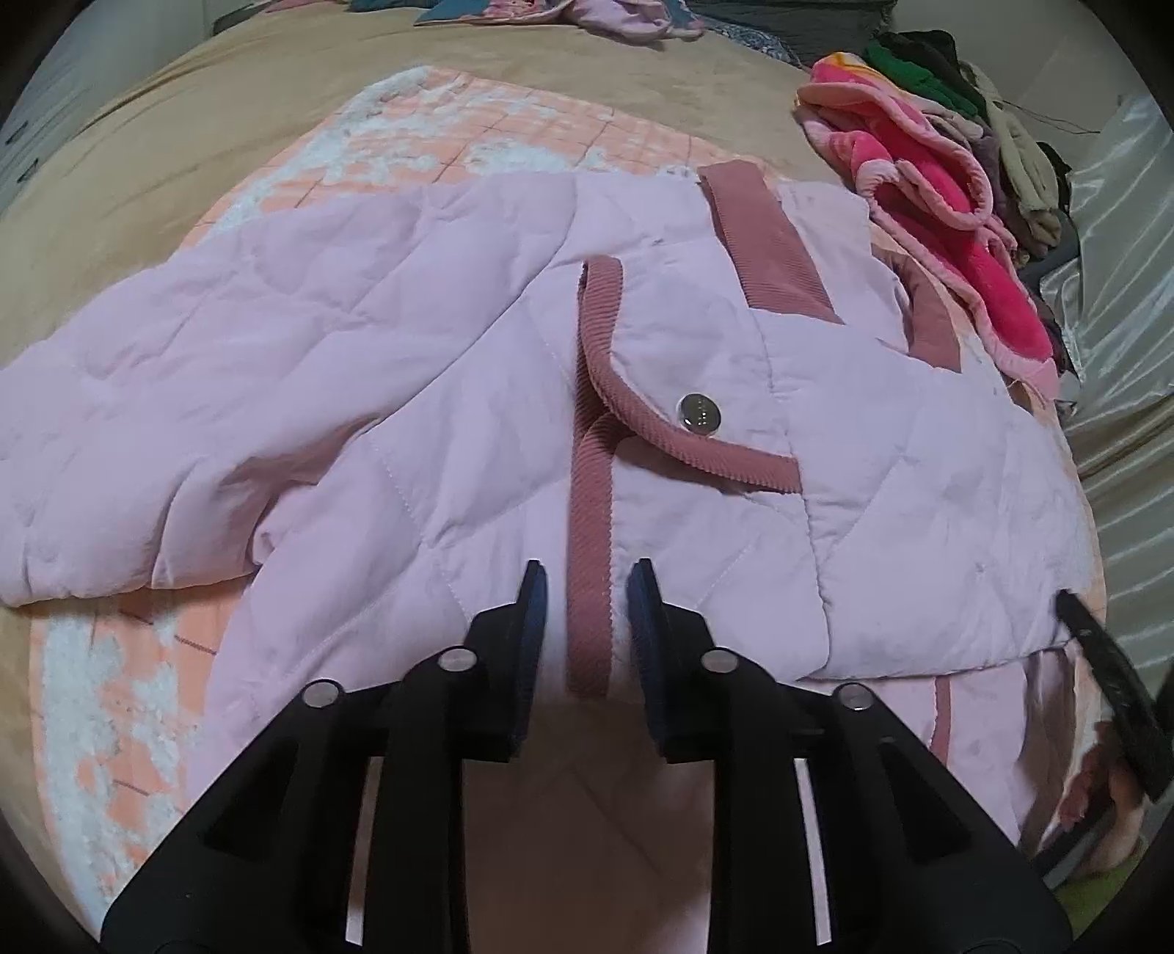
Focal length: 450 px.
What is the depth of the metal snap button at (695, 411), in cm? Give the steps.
True size ≈ 1.5 cm
Edges: (679, 401), (718, 427)
Apparent size = √((718 − 679)² + (427 − 401)²) = 47 px
Distance from the camera = focal length × true size ÷ apparent size = 450 × 1.5 ÷ 47 = 14.4 cm
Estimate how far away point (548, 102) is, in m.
0.315
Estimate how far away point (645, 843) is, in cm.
10.1
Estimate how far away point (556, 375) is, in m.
0.157
